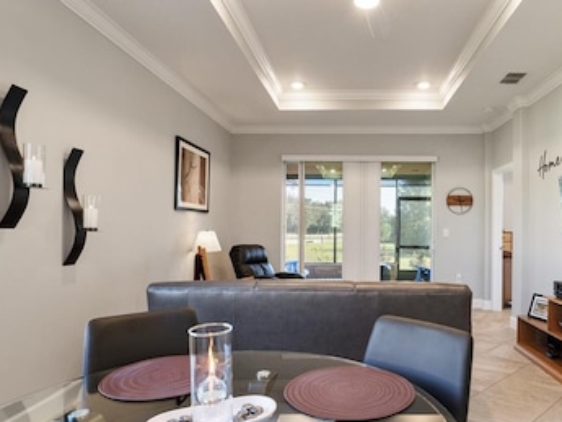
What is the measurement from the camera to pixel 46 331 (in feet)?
9.07

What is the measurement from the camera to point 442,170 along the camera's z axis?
5.80 meters

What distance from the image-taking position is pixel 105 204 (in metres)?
3.43

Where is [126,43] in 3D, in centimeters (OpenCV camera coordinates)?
(-122, -137, 361)

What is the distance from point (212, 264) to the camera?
5807 mm

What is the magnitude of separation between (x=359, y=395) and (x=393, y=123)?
5.14 meters

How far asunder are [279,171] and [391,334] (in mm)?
5026

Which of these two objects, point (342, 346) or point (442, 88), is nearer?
point (342, 346)

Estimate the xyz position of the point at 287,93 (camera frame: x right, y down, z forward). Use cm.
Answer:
(15, -153, 535)

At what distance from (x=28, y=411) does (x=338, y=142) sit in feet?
17.9

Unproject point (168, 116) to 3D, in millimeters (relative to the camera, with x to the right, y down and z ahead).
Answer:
(-1110, -974, 4464)

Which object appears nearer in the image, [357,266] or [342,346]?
[342,346]

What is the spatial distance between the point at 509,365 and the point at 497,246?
258cm

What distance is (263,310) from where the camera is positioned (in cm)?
273

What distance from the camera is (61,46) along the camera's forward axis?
297 cm

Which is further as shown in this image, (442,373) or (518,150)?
(518,150)

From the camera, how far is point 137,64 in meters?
3.86

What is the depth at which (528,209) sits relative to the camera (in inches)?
165

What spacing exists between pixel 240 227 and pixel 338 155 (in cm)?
194

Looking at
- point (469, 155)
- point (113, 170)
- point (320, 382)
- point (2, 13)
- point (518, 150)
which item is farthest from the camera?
point (469, 155)

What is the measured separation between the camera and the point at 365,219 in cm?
621

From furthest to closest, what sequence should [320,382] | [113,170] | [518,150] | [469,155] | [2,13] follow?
[469,155] > [518,150] > [113,170] > [2,13] > [320,382]

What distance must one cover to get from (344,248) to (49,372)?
4.31 metres
